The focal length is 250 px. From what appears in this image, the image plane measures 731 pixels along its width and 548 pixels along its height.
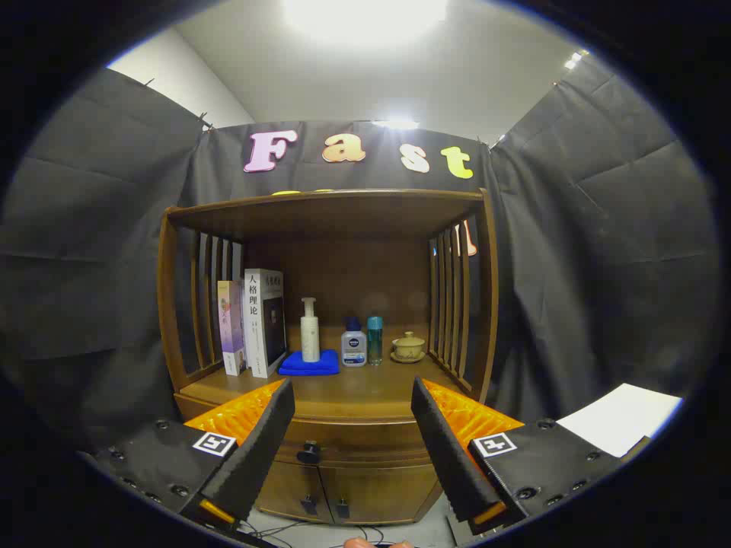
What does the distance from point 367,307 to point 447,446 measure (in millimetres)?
612

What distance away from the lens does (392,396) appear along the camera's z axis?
0.40m

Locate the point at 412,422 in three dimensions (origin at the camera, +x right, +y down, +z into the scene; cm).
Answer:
(7.4, 26.0, 31.3)

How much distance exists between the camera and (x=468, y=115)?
176.2 cm

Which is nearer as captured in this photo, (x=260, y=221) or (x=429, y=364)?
(x=260, y=221)

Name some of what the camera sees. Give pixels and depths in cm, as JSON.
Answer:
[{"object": "white pump bottle", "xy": [310, 329], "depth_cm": 56.9}, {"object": "countertop", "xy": [353, 396], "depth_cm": 40.7}, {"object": "dark round knob", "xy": [309, 454], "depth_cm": 27.5}, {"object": "lidded cup", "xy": [407, 347], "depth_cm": 57.7}, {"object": "small bottle", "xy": [353, 347], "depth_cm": 56.4}, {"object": "drawer", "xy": [353, 447], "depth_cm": 30.7}]

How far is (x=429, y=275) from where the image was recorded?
0.69 metres

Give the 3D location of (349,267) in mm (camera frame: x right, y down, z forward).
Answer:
(-43, -21, 688)

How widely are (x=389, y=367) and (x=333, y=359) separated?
137mm

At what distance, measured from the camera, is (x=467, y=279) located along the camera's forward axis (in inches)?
17.08

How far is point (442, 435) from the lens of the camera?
7.9cm

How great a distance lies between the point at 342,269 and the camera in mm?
687

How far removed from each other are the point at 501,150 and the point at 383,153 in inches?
31.46

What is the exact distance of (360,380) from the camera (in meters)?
0.48

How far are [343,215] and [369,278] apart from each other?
0.28 metres

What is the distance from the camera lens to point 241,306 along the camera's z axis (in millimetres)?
509

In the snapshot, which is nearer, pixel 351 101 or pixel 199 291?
pixel 199 291
